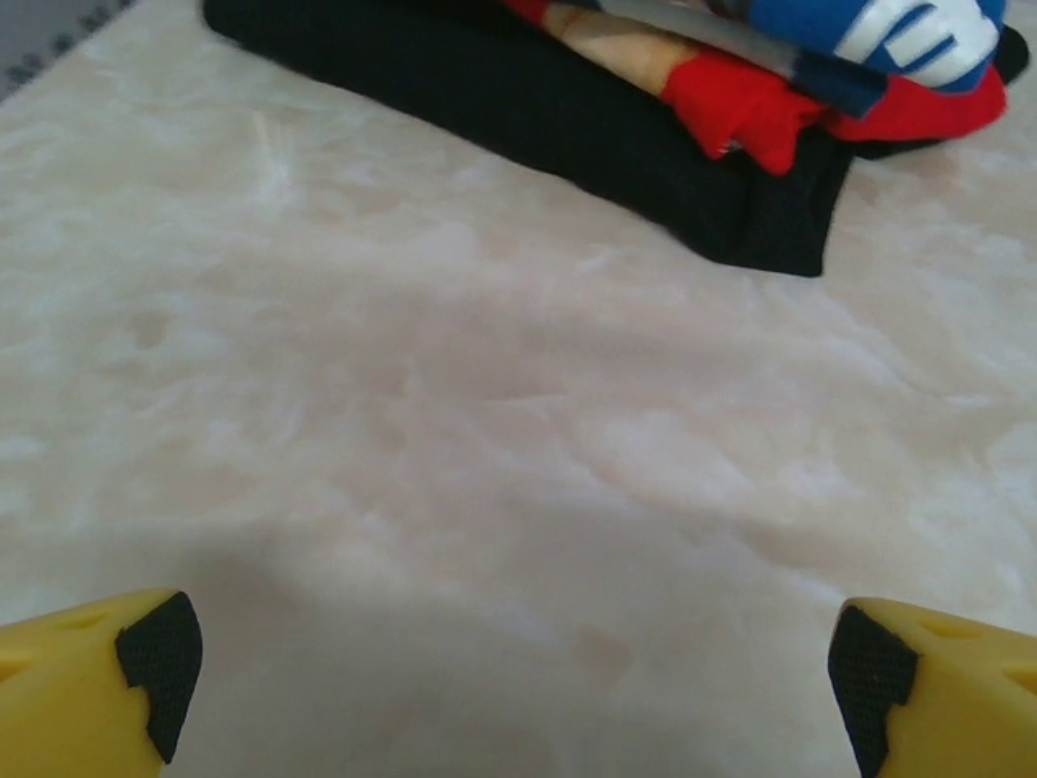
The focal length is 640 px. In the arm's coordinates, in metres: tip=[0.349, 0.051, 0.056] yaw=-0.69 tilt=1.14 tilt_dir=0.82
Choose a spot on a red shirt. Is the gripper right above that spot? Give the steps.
Red shirt: at (762, 114)
Where the gripper would land: (487, 700)
Gap right in the picture ~ 0.071 m
Gap up in the picture ~ 0.144 m
Picture right, in the arm's axes = (cos(yaw), sin(yaw)) = (cos(-0.69), sin(-0.69)) = (0.771, -0.637)
Picture up, in the arm's axes = (-sin(yaw), cos(yaw)) = (0.637, 0.771)
Move = gap right * picture right + gap up * picture up = 0.071 * (0.771, -0.637) + 0.144 * (0.637, 0.771) = (0.146, 0.066) m
Target = tip + move = (0.349, 0.051) + (0.146, 0.066) = (0.495, 0.117) m
Distance to move = sqrt(0.146**2 + 0.066**2) = 0.160 m
Lined up (within 0.02 m)? 0.160 >= 0.02, so no
